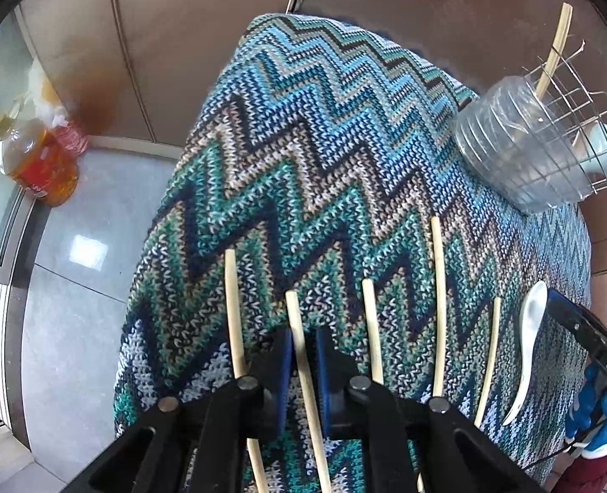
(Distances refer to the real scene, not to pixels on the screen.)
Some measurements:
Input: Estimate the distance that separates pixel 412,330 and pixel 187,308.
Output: Straight line: 12.1 cm.
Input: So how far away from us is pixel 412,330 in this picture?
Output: Roughly 13.4 cm.
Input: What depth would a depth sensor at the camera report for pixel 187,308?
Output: Looks like 10.7 cm.
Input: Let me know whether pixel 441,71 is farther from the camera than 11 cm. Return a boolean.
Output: true
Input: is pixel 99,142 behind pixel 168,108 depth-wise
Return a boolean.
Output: true
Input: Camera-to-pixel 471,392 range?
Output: Close to 13.5 cm.
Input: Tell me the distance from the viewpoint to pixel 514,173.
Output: Roughly 15.6 cm.
